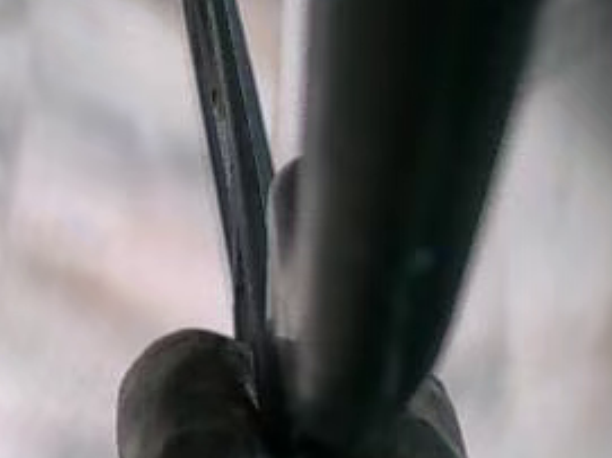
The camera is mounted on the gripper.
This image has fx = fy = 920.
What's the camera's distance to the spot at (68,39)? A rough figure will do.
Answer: 98 cm
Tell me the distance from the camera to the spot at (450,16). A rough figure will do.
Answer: 6 cm
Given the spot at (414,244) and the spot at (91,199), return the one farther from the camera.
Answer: The spot at (91,199)
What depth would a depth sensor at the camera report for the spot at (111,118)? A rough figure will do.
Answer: 96 cm
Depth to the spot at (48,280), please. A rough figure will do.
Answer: 84 cm
